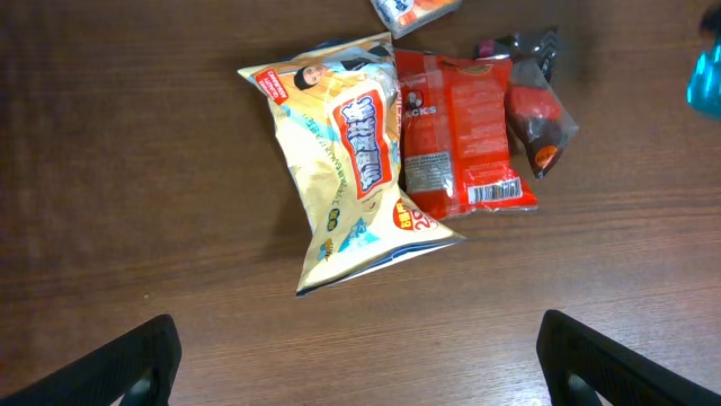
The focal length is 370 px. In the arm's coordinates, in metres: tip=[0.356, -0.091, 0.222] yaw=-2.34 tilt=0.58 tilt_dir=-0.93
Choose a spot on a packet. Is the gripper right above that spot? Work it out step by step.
Packet: at (542, 123)
Spot straight below the gripper: (335, 275)
Error right in the image ≈ 0.185 m
Error up in the image ≈ 0.133 m
Image right, in the arm's axes = (cos(yaw), sin(yaw)) = (cos(-2.34), sin(-2.34)) = (-0.696, -0.718)
Image up, in the arm's axes = (-sin(yaw), cos(yaw)) = (0.718, -0.696)
Move = error right * image right + error up * image up = 0.185 * (-0.696, -0.718) + 0.133 * (0.718, -0.696) = (-0.033, -0.225) m
Target = tip + move = (0.356, -0.091) + (-0.033, -0.225) = (0.323, -0.316) m
Distance to move = sqrt((-0.033)^2 + (-0.225)^2) = 0.227 m
Lined up (within 0.02 m)? 0.227 >= 0.02, so no
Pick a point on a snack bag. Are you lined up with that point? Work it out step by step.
Snack bag: at (329, 89)
Spot straight below the gripper: (335, 275)
Error right in the image ≈ -0.007 m
Error up in the image ≈ 0.142 m
Image right, in the arm's axes = (cos(yaw), sin(yaw)) = (cos(-2.34), sin(-2.34)) = (-0.696, -0.718)
Image up, in the arm's axes = (-sin(yaw), cos(yaw)) = (0.718, -0.696)
Move = error right * image right + error up * image up = -0.007 * (-0.696, -0.718) + 0.142 * (0.718, -0.696) = (0.107, -0.094) m
Target = tip + move = (0.356, -0.091) + (0.107, -0.094) = (0.463, -0.185) m
Distance to move = sqrt(0.107^2 + (-0.094)^2) = 0.142 m
Lined up (within 0.02 m)? 0.142 >= 0.02, so no
